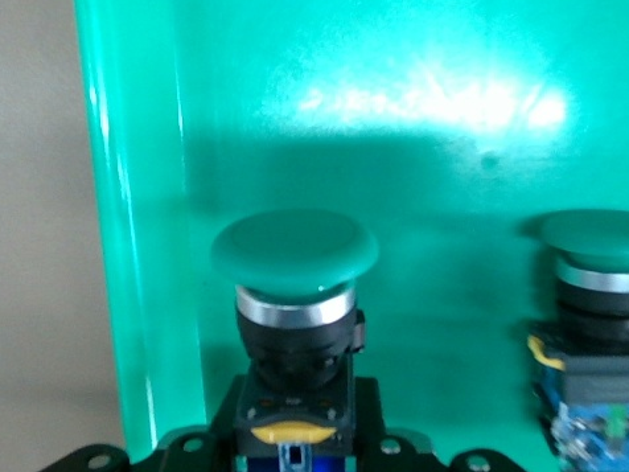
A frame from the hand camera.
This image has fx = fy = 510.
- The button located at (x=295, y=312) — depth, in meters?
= 0.117
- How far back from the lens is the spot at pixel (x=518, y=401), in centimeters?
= 18.5
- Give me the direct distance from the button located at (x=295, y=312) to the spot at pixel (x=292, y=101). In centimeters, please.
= 8.7
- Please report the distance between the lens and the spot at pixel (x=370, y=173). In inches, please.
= 7.0
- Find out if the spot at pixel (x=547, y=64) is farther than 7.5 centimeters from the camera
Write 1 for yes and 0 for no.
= 1
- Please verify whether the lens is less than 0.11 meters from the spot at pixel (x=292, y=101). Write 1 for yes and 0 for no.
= 0
